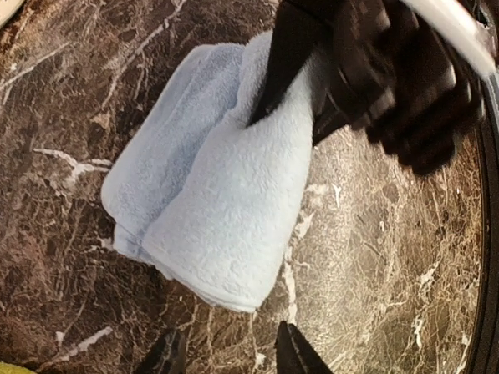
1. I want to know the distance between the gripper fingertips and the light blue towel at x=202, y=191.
~0.068 meters
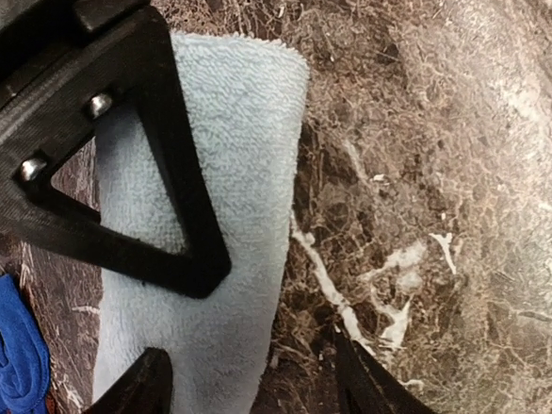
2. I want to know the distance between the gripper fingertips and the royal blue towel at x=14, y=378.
~0.285 meters
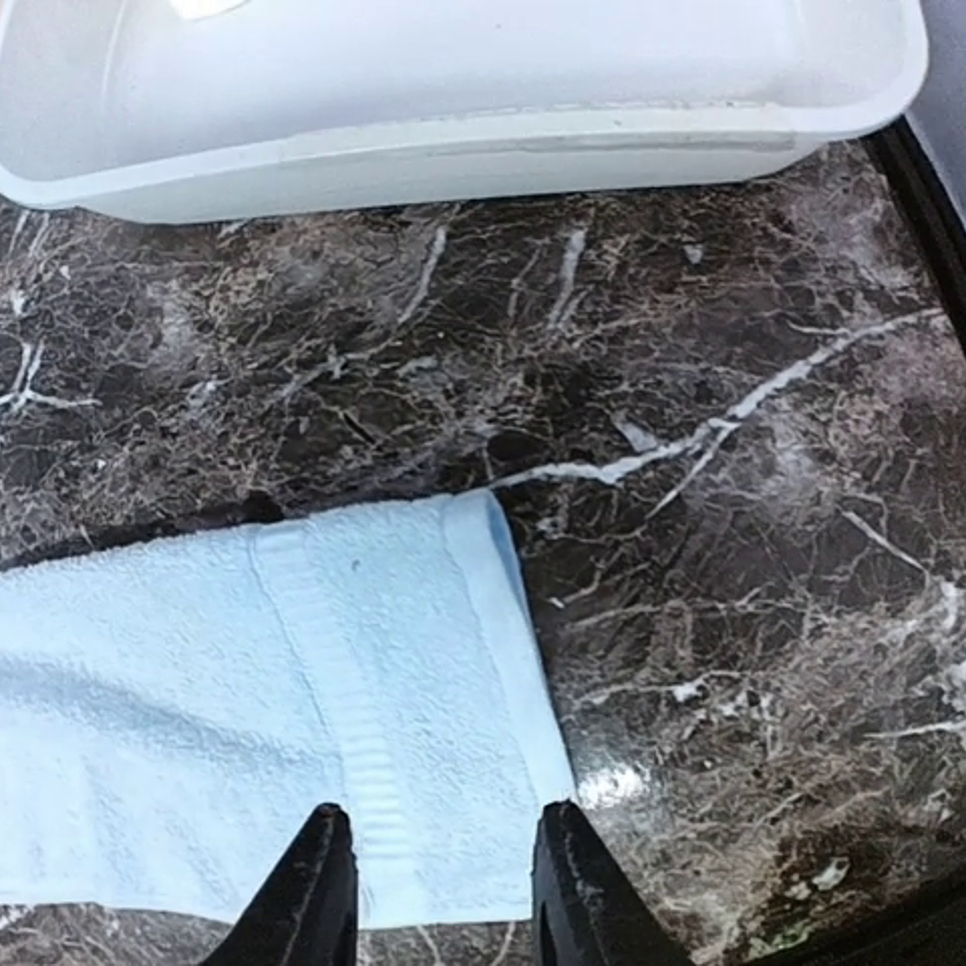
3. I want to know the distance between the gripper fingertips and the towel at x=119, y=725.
~0.219 meters
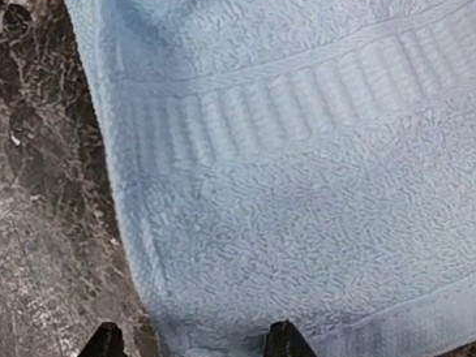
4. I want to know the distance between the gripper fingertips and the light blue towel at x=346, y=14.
~0.087 meters
